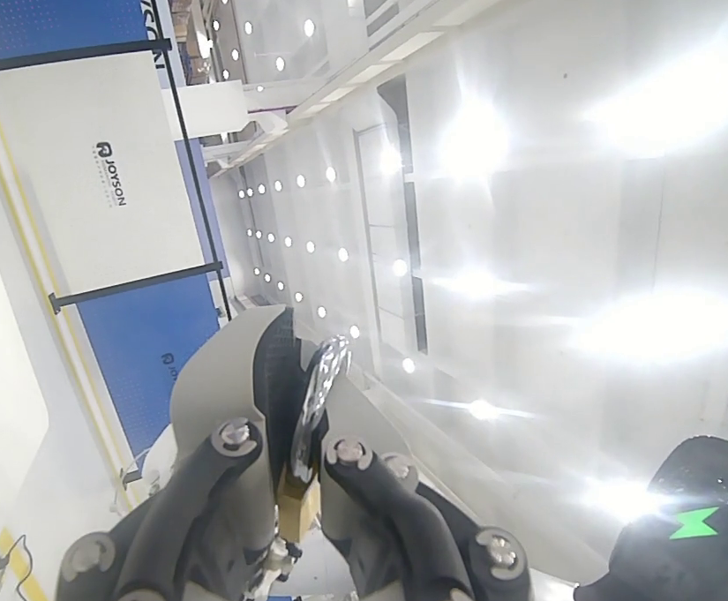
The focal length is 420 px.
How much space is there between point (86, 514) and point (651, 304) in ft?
14.42

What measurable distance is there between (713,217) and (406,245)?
319.6 centimetres

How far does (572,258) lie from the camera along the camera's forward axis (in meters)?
4.10

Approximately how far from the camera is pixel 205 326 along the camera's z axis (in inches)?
120.86

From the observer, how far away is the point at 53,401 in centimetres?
224.5

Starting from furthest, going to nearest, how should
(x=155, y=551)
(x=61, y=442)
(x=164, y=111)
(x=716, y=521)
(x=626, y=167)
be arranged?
(x=626, y=167), (x=164, y=111), (x=61, y=442), (x=716, y=521), (x=155, y=551)

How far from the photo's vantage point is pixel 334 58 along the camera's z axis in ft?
18.32

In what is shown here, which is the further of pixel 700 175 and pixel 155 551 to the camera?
pixel 700 175

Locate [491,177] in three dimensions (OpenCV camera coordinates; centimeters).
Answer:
(126.7, -121.7, 454.3)

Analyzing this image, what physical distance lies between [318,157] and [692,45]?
189.60 inches

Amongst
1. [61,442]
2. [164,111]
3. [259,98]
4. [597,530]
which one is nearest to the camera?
[61,442]

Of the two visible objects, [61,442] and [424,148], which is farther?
[424,148]

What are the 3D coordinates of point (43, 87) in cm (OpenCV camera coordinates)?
(-194.8, -132.1, 240.7)

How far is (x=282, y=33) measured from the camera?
636.4 centimetres

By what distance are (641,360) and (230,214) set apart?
6.45 metres

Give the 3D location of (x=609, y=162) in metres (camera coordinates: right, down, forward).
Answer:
(1.956, -1.093, 3.700)

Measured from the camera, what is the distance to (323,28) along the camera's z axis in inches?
221.19

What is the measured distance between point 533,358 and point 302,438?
4934mm

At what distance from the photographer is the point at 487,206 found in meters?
4.67

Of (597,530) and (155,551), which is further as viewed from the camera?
(597,530)

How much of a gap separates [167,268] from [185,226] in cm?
32.4

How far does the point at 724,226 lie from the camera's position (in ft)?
10.48

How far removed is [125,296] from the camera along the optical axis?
2809 mm
